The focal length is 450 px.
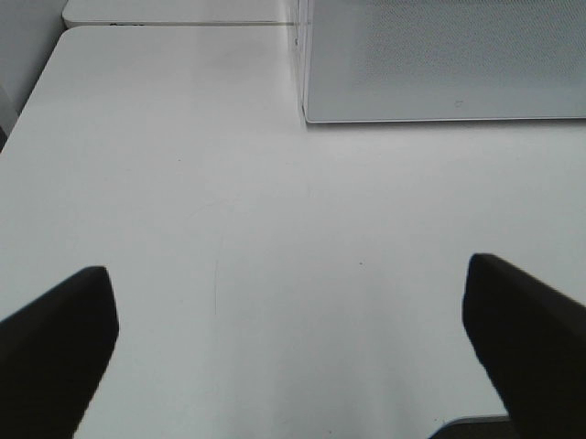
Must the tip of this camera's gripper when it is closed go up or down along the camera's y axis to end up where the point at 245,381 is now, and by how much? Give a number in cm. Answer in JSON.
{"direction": "down", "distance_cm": 10.4}

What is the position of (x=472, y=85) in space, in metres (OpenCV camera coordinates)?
(0.191, -0.121, 0.481)

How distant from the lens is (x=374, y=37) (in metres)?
0.43

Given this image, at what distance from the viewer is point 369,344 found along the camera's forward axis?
35.7 centimetres

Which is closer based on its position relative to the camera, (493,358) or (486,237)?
(493,358)

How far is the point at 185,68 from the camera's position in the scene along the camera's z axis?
1.953ft

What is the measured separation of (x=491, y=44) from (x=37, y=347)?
1.541 feet

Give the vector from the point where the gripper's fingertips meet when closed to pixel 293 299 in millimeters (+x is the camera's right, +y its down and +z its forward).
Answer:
(2, 53, 260)

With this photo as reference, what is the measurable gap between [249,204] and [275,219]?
32mm

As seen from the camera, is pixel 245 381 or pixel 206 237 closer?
pixel 245 381

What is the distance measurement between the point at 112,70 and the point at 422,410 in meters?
0.53

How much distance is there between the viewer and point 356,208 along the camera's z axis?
0.45 m

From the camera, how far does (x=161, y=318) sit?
36.8 centimetres

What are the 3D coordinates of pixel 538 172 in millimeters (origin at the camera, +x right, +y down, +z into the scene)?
(259, -28, 478)

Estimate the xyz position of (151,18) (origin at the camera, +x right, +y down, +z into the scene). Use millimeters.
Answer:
(-206, -266, 670)

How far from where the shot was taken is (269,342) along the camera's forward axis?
1.170 feet

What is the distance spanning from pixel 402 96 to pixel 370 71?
0.05 metres

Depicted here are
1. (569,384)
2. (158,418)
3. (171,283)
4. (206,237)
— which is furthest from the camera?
(206,237)

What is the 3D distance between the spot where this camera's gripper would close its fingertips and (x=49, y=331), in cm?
5.7

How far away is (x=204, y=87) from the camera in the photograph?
57.0cm

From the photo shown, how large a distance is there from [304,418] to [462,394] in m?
0.12

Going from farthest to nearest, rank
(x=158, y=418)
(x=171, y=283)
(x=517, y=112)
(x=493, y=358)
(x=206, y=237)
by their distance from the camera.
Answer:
(x=517, y=112), (x=206, y=237), (x=171, y=283), (x=158, y=418), (x=493, y=358)

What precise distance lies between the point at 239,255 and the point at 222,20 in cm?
41.4

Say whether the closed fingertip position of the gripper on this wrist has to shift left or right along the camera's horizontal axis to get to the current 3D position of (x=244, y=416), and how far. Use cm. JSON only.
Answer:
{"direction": "left", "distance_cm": 3.3}

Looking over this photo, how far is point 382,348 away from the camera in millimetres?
354

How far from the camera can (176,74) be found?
1.923 feet
